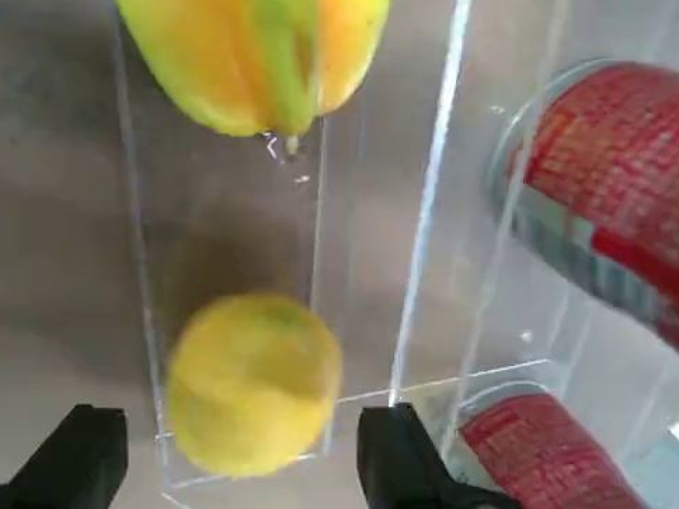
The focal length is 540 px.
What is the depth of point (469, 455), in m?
0.17
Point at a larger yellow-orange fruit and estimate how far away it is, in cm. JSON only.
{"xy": [250, 2], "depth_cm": 11.8}
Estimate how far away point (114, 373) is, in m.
0.23
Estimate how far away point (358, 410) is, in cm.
29.0
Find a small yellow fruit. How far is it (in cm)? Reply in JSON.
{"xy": [251, 384], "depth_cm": 18.1}
